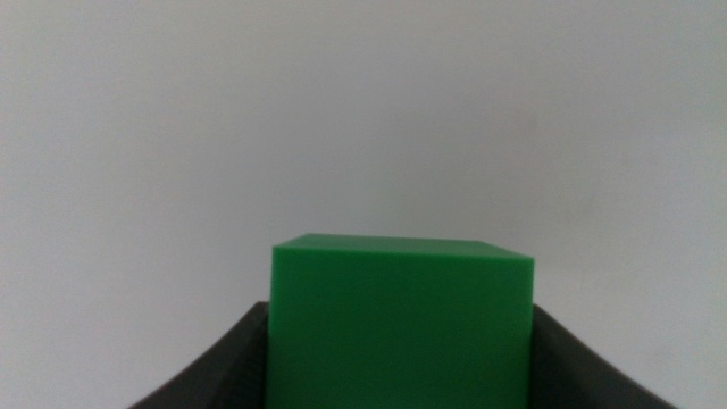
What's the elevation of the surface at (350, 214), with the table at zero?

Its height is 0 cm.

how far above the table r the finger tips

I'd estimate 9 cm.

